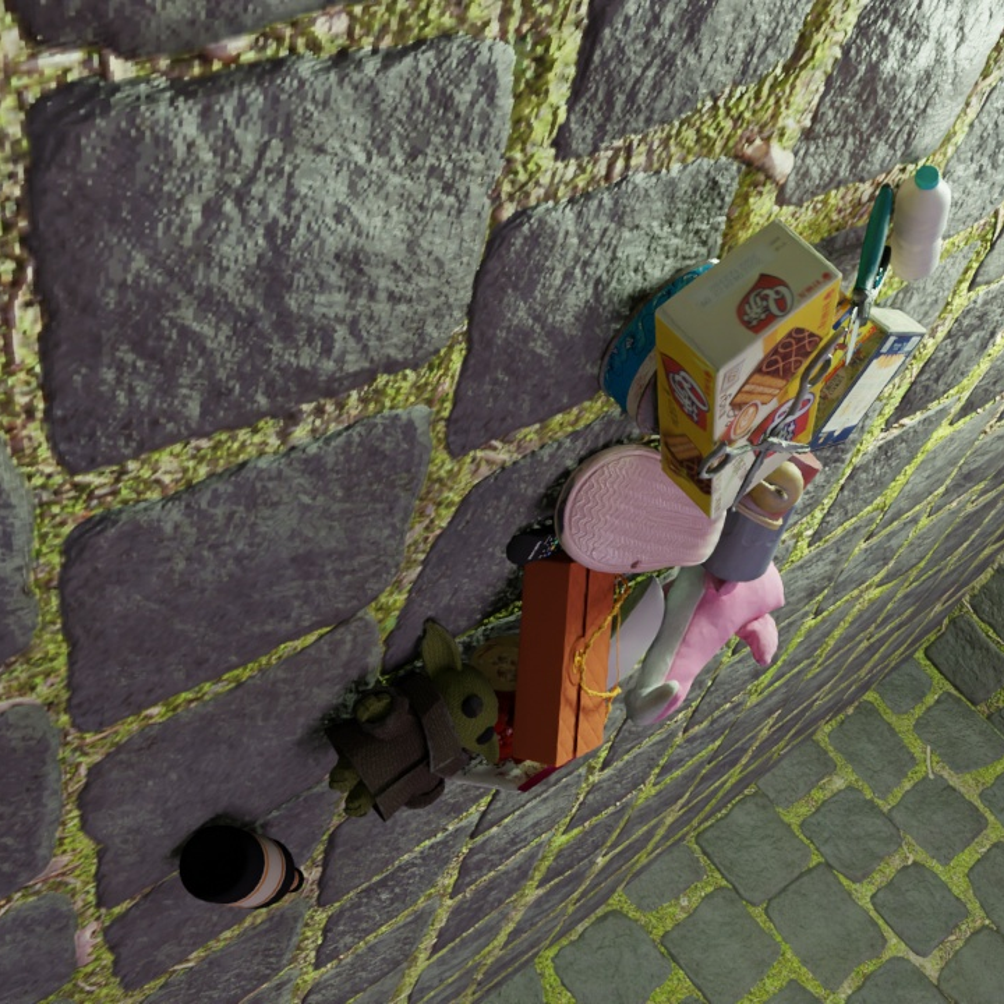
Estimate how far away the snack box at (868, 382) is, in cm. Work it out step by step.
Opposite edges: (900, 310), (817, 449)
Real size ~ 15.6 cm
Apparent size = sqrt((900 - 817)**2 + (449 - 310)**2) = 162 px
Focal length ~ 1280 px
Distance = focal length * real size / apparent size = 1280 * 15.6 / 162 = 123.3 cm
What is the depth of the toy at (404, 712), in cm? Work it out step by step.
Opposite edges: (346, 809), (495, 689)
Real size ~ 15.7 cm
Apparent size = sqrt((495 - 346)**2 + (809 - 689)**2) = 191 px
Distance = focal length * real size / apparent size = 1280 * 15.7 / 191 = 105.2 cm
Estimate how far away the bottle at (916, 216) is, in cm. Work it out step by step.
Opposite edges: (929, 164), (908, 282)
Real size ~ 10.0 cm
Apparent size = sqrt((929 - 908)**2 + (282 - 164)**2) = 120 px
Distance = focal length * real size / apparent size = 1280 * 10.0 / 120 = 106.7 cm
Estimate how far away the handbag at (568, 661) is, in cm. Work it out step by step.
Opposite edges: (572, 561), (548, 766)
Real size ~ 17.9 cm
Apparent size = sqrt((572 - 548)**2 + (766 - 561)**2) = 206 px
Distance = focal length * real size / apparent size = 1280 * 17.9 / 206 = 111.2 cm
